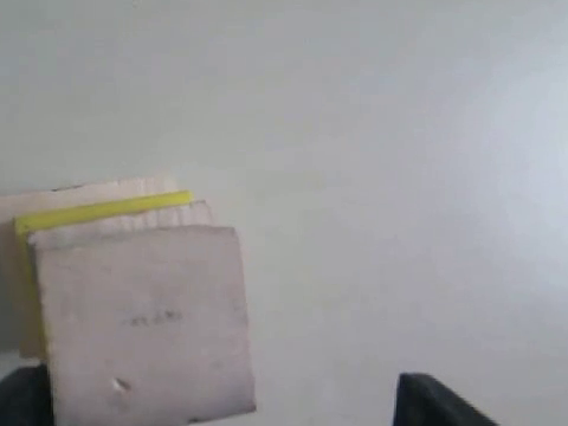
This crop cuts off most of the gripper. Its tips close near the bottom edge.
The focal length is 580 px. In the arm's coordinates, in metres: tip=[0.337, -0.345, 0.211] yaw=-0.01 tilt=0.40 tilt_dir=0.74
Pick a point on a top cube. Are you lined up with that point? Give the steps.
Top cube: at (147, 333)
Where the gripper would land: (233, 412)
Gap right in the image: about -0.018 m
Gap up in the image: about 0.018 m
Image right, in the arm's axes = (cos(yaw), sin(yaw)) = (cos(-0.01), sin(-0.01)) = (1.000, -0.010)
Image up, in the arm's axes = (-sin(yaw), cos(yaw)) = (0.010, 1.000)
Move = gap right * image right + gap up * image up = -0.018 * (1.000, -0.010) + 0.018 * (0.010, 1.000) = (-0.018, 0.018) m
Target = tip + move = (0.337, -0.345) + (-0.018, 0.018) = (0.319, -0.327) m
Distance to move = sqrt((-0.018)^2 + 0.018^2) = 0.025 m
Lined up (within 0.02 m)? 0.025 >= 0.02, so no
